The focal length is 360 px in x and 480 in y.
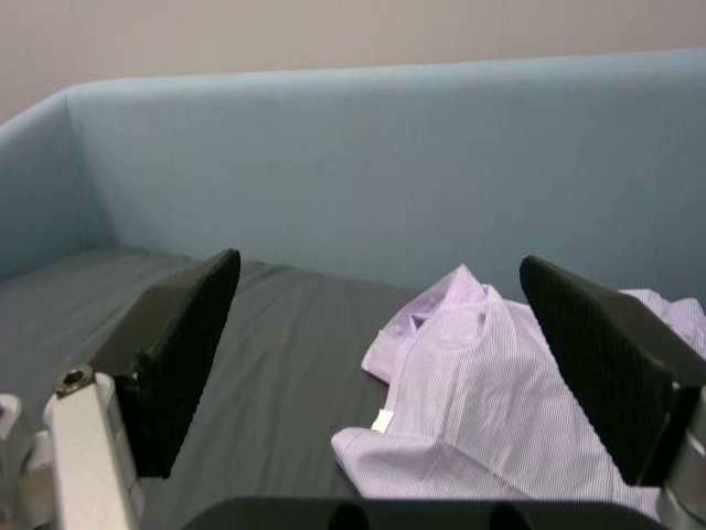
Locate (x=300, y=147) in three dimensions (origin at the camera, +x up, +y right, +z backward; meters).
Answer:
(0.143, -0.079, -0.569)

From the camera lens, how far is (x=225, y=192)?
2.086 ft

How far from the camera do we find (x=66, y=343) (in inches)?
20.38

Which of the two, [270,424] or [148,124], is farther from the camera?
[148,124]

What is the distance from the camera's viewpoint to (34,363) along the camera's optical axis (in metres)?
0.491

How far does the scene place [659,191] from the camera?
0.447m

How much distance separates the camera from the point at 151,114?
0.632 meters

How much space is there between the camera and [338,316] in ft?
1.739

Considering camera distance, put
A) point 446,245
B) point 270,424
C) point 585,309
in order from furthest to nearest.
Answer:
point 446,245
point 270,424
point 585,309

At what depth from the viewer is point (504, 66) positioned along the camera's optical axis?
1.524ft

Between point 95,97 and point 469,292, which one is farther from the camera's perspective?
point 95,97

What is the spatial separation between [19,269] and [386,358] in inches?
27.76

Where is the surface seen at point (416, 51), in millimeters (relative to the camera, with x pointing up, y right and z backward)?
(261, 107, -576)

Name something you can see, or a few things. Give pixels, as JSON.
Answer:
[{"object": "shirt", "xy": [484, 387]}]

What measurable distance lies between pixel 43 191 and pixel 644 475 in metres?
0.903

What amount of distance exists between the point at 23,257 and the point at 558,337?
886mm

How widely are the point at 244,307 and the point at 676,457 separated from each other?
524 mm

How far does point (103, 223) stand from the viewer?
0.738 m
